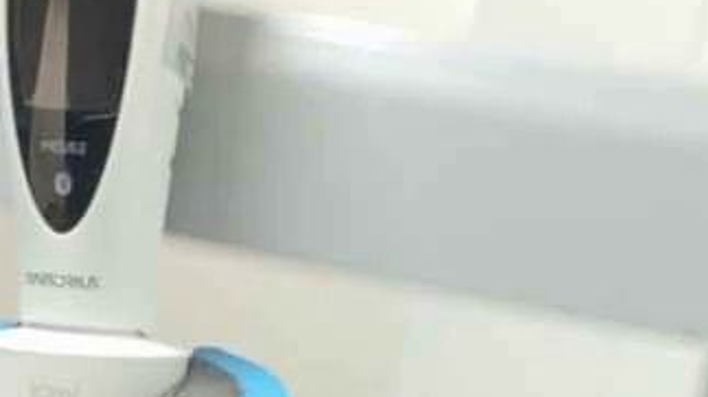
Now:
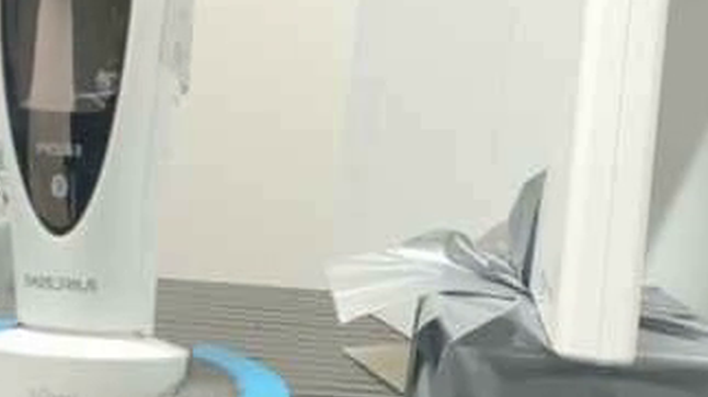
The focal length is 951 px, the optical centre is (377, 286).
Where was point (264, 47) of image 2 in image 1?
[321, 282]
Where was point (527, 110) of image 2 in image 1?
out of view
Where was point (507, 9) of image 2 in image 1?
out of view
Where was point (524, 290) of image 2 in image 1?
out of view
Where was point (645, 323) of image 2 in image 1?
out of view
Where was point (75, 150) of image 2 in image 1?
moved
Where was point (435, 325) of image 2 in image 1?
out of view
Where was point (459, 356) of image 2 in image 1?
out of view
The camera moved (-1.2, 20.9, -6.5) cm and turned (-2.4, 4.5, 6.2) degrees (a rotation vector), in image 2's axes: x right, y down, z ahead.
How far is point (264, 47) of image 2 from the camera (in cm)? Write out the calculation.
In image 1: (321, 282)
Lens distortion: small
Without the rotation = (321, 282) rotated by (2.4, -4.5, -6.2) degrees = (243, 252)
Parallax in y = 252 - 47 = 205 px
Pixels from centre = 252 - 286 = -34 px
Depth = (focal length × move down - pixels from centre × move ahead) / parallax = (951 × 20.9 - (-34) × (-6.5)) / 205 = (19875.9 - 221) / 205 = 19654.9 / 205 = 95.9 cm
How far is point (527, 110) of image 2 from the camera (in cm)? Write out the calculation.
In image 1: out of view, so can't triangulate
Depth ≈ 40.7 cm
